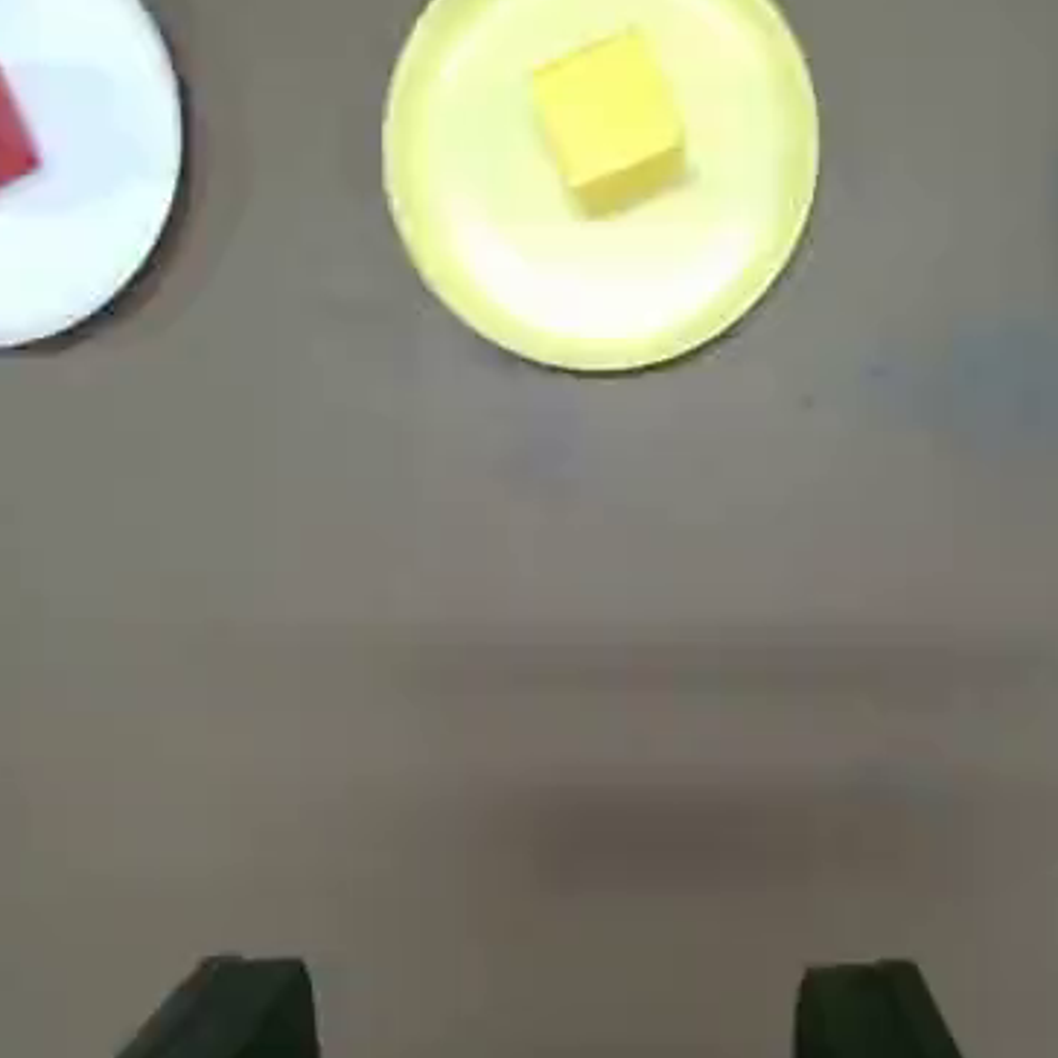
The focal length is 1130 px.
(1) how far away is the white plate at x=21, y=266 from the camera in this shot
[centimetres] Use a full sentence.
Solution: The white plate at x=21, y=266 lies at roughly 49.9 centimetres from the camera.
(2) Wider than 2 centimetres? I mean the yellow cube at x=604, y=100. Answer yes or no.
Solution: yes
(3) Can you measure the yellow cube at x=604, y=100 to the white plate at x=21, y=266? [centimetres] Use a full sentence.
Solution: A string stretched from the yellow cube at x=604, y=100 to the white plate at x=21, y=266 would measure 27.2 centimetres.
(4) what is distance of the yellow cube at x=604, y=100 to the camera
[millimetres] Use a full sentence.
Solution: Relative to the camera, the yellow cube at x=604, y=100 sits at a depth of 443 millimetres.
